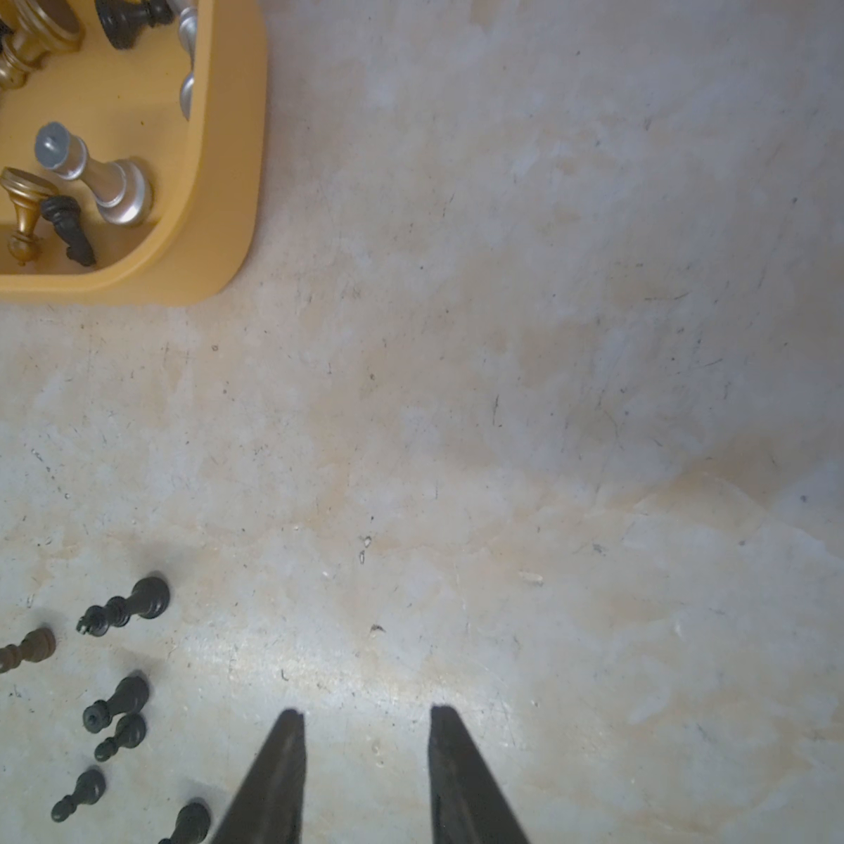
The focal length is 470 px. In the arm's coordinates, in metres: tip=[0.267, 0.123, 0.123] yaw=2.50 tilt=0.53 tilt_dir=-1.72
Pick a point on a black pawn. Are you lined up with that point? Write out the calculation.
Black pawn: at (88, 789)
Spot straight below the gripper: (442, 568)
Gap right in the image ≈ -0.178 m
Gap up in the image ≈ -0.117 m
Image right, in the arm's axes = (cos(yaw), sin(yaw)) = (cos(2.50), sin(2.50)) = (-0.801, 0.598)
Image up, in the arm's axes = (-sin(yaw), cos(yaw)) = (-0.598, -0.801)
Move = gap right × image right + gap up × image up = -0.178 × (-0.801, 0.598) + (-0.117) × (-0.598, -0.801) = (0.213, -0.013) m
Target = tip + move = (0.267, 0.123) + (0.213, -0.013) = (0.480, 0.110) m
Length of the move = √(0.213² + (-0.013)²) = 0.213 m
Lined up (within 0.02 m)? 0.213 ≥ 0.02, so no
